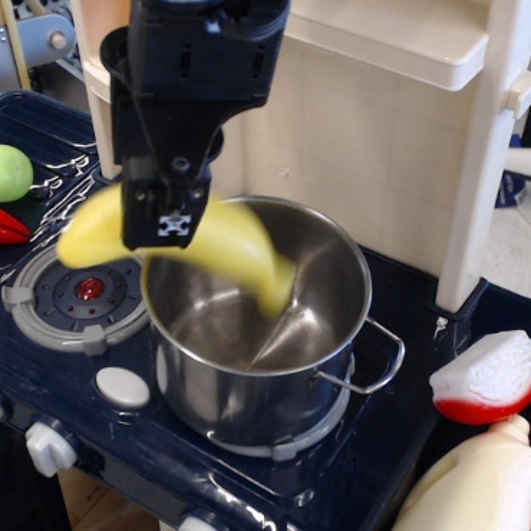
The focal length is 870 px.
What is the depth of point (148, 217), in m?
0.301
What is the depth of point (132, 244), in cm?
31.9
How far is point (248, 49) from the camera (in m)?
0.283
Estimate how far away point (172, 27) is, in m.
0.270
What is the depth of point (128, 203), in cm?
30.4
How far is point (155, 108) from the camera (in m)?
0.288
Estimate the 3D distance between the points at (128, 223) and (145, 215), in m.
0.015
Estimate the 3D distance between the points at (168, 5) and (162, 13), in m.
0.009
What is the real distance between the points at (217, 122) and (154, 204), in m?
0.035
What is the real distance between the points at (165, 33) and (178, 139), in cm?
3.3
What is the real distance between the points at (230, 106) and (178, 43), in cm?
3.0
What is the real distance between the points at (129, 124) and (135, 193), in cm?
7.0
